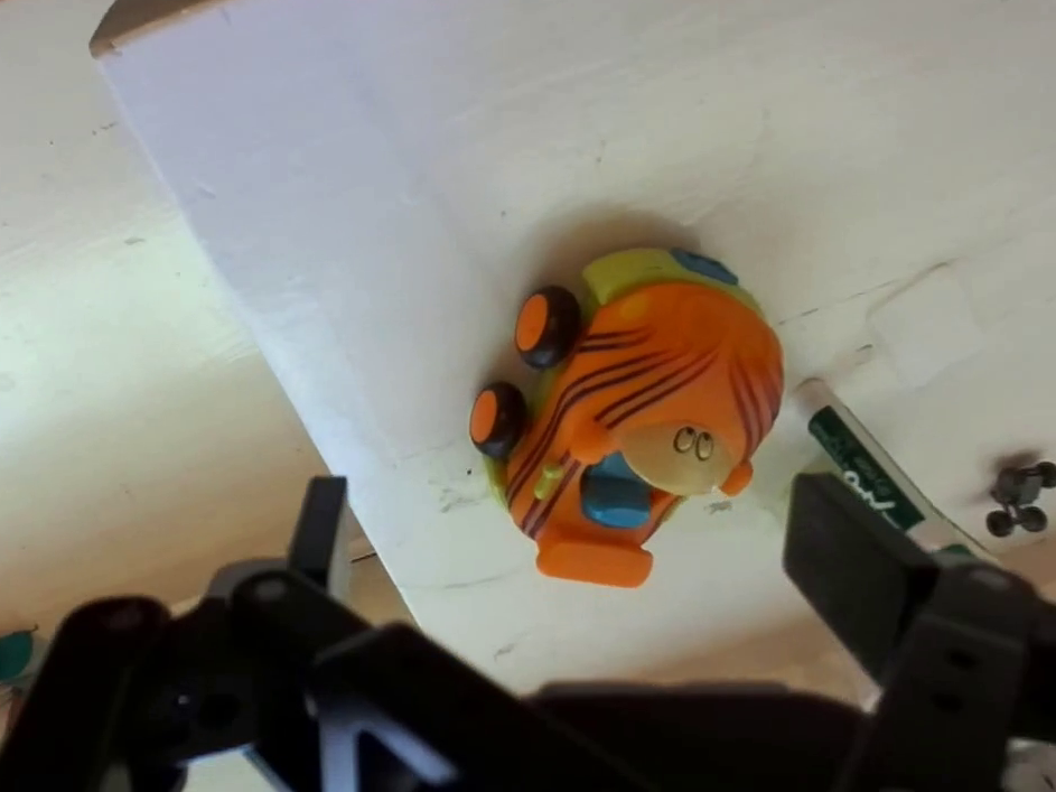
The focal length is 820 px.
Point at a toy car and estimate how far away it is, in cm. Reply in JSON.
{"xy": [660, 364], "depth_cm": 25.8}
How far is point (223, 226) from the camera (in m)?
0.263
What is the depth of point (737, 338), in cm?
26.5
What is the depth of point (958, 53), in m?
0.265
